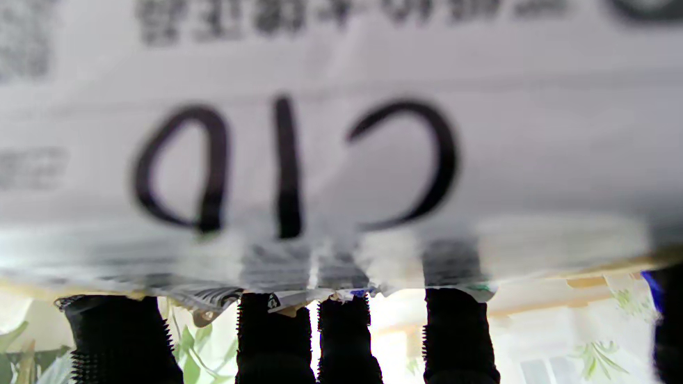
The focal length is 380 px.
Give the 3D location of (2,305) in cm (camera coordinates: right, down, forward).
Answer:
(-44.1, 14.8, 50.5)

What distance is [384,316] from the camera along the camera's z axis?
529 mm

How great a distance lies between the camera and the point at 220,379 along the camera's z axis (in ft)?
1.47

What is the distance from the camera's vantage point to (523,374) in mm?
531

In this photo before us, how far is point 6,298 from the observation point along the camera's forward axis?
1.671 feet

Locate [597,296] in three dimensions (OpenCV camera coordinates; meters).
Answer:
(0.404, 0.164, 0.576)

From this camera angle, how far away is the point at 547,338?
0.55m

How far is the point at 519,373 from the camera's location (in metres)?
0.53

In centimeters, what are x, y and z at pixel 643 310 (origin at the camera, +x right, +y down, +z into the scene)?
(47.3, 18.6, 56.6)

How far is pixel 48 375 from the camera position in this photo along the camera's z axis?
0.49 metres

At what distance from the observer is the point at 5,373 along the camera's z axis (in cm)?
48.0

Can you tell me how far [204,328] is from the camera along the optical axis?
1.541 feet
